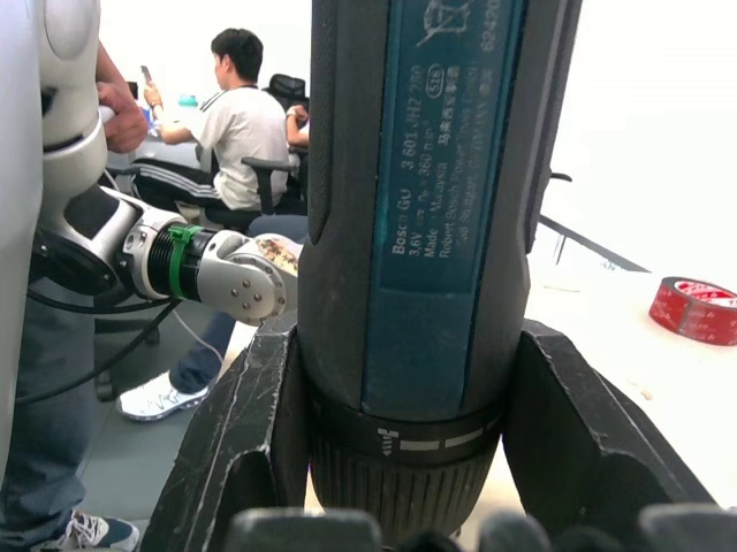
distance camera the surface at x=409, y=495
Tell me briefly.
About 77 mm.
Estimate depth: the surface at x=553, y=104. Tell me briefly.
Maybe 61 mm.
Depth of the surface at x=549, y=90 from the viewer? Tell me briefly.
Close to 60 mm.
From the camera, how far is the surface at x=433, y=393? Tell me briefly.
Looks like 69 mm.
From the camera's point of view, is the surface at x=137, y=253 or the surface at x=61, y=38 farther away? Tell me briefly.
The surface at x=137, y=253.
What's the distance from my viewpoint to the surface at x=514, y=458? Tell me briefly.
I'd estimate 79 mm.
